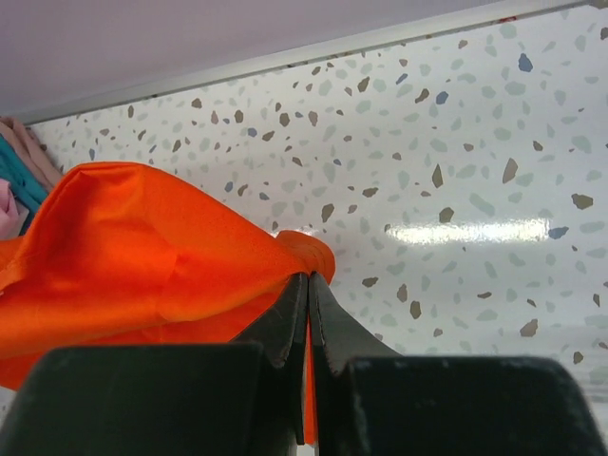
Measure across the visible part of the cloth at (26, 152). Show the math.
Real span ~ 3.7 cm
Opposite edges: (20, 158), (38, 144)
Apparent span = sqrt((38 - 20)**2 + (158 - 144)**2) = 23 px
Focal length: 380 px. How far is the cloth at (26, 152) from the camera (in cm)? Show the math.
Distance from the camera = focal length * real span / apparent span = 380 * 3.7 / 23 = 61.1 cm
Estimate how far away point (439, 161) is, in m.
0.42
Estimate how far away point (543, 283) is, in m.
0.38
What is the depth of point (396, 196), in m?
0.44
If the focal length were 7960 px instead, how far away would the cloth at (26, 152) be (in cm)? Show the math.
Distance from the camera = focal length * real span / apparent span = 7960 * 3.7 / 23 = 1280.5 cm
